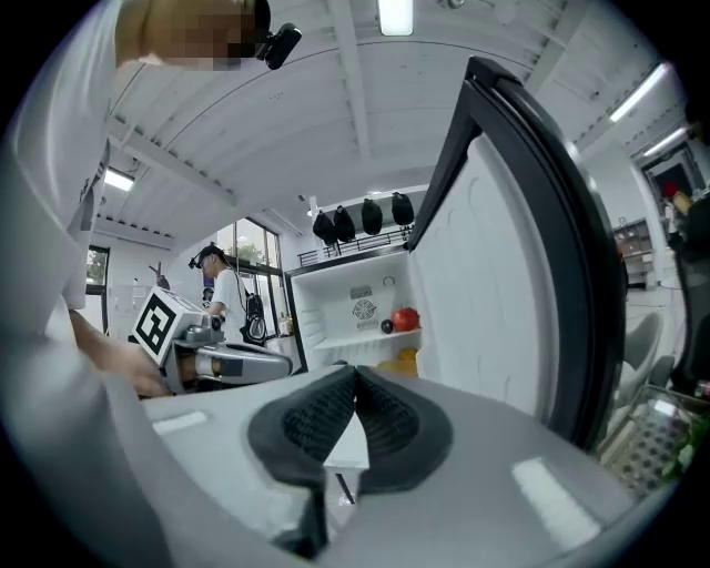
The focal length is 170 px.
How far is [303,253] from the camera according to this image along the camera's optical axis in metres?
6.572

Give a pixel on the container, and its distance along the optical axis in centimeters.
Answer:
(405, 361), 56.0 centimeters

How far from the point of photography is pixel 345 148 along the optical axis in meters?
1.709

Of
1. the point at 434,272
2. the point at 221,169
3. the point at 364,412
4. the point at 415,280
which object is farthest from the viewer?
the point at 221,169

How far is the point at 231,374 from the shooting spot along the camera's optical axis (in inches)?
5.32

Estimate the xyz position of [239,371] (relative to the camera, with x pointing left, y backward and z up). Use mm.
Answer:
(122, -140, -93)

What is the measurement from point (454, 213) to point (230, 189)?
8.795 ft

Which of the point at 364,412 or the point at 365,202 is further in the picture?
the point at 365,202

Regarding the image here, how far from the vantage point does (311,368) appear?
48.8 centimetres

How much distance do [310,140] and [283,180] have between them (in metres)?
0.646

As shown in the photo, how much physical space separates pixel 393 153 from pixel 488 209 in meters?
2.289

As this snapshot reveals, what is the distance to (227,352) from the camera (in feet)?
0.478

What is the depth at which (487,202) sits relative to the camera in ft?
0.347

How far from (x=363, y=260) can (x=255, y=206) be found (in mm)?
2274

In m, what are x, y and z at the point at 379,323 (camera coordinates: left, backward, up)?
(-0.093, -0.665, -0.170)

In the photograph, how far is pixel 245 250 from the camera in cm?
450.2

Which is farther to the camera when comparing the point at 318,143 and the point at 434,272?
the point at 318,143

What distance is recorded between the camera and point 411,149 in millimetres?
1739
